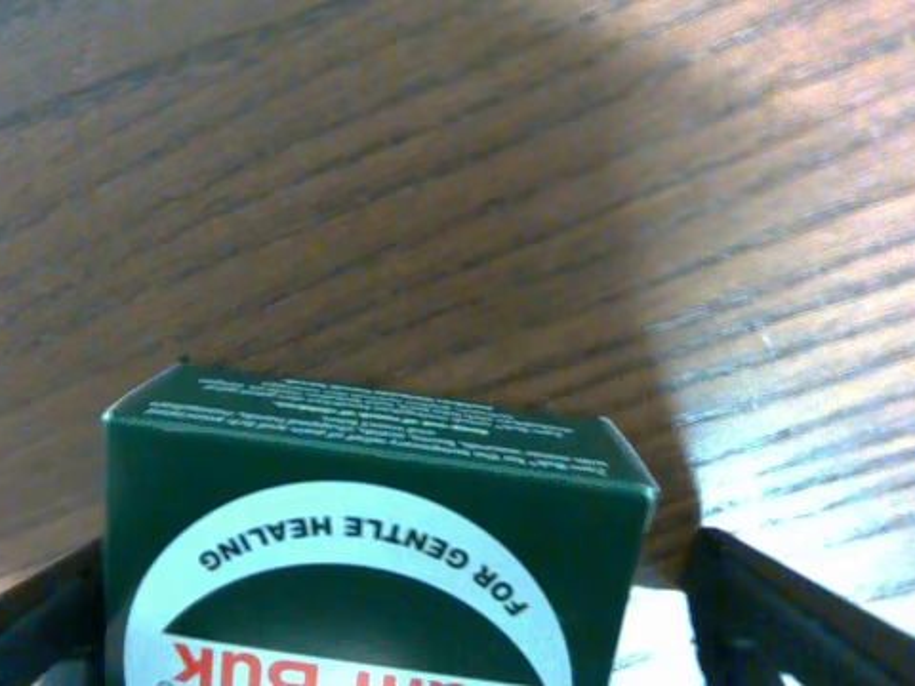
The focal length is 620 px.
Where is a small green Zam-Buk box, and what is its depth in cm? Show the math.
Pixel: (368, 536)
Edge pixels: (107, 525), (645, 525)
Size in the image = 645 - 107 = 538 px
Real size: about 6.1 cm
Depth = focal length * real size / size in the image = 620 * 6.1 / 538 = 7.0 cm
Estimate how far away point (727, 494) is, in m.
0.096
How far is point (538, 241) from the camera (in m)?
0.090
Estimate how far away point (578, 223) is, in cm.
8.9
